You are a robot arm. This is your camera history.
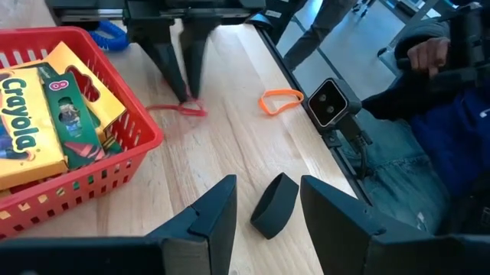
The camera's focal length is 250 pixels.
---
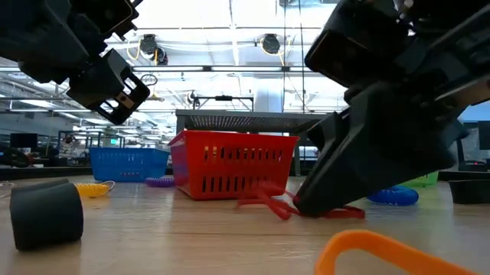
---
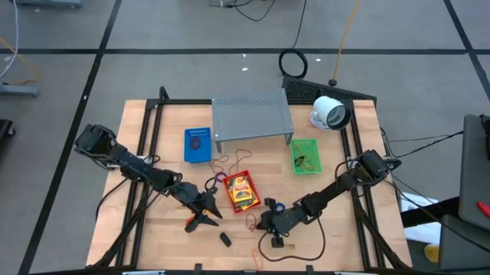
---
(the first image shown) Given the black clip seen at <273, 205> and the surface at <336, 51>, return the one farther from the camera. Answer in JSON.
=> {"result": "surface at <336, 51>"}
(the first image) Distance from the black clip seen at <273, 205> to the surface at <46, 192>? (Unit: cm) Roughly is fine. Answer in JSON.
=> {"result_cm": 14}
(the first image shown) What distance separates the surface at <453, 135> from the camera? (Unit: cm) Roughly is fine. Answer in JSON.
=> {"result_cm": 62}
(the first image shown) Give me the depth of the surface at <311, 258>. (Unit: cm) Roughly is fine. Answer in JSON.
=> {"result_cm": 20}
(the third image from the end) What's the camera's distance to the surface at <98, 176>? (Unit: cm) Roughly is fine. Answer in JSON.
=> {"result_cm": 13}
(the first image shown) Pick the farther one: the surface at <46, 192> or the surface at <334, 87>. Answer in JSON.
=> {"result": "surface at <334, 87>"}
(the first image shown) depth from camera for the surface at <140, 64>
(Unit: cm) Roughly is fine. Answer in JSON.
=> {"result_cm": 25}
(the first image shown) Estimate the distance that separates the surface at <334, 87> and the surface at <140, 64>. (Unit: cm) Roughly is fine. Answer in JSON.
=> {"result_cm": 21}
